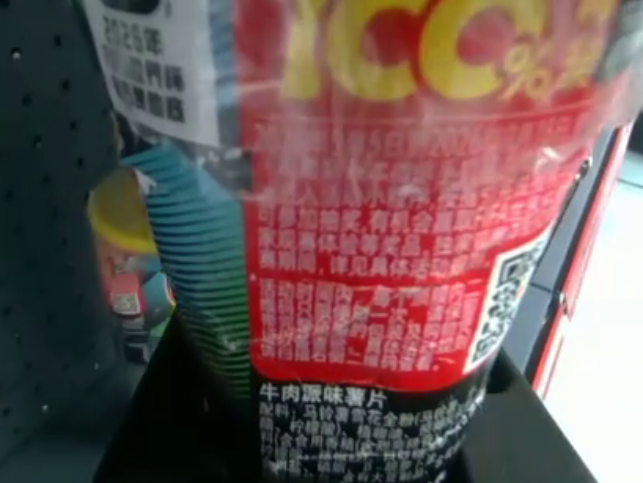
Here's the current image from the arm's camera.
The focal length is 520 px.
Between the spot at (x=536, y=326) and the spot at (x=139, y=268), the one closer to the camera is the spot at (x=139, y=268).
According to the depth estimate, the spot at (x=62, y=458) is 33.7 cm from the camera.
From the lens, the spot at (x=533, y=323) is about 51.3 cm away.
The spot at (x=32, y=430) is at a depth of 34.8 cm.
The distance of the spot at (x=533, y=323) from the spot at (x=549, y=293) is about 4.9 cm.
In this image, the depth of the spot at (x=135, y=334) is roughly 30.6 cm.
